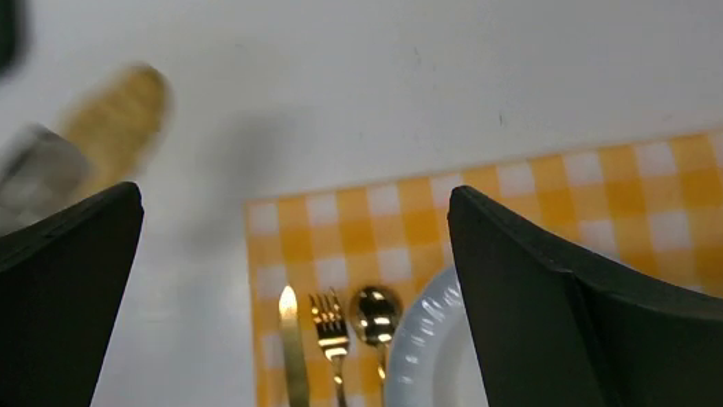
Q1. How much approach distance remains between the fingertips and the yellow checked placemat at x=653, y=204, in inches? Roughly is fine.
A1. Looks like 5in.

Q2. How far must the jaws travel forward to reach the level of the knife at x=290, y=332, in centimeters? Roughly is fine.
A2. Approximately 7cm.

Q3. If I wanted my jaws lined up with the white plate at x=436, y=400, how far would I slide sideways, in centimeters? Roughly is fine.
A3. Just about 9cm to the right.

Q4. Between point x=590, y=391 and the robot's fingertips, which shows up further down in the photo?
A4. In the photo, point x=590, y=391 appears further down.

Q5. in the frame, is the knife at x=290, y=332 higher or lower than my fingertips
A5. In the frame, the knife at x=290, y=332 appears lower than the fingertips.

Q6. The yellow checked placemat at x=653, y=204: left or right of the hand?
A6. I'm going with right.

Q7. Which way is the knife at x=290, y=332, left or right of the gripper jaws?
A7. Going by the photo, left.

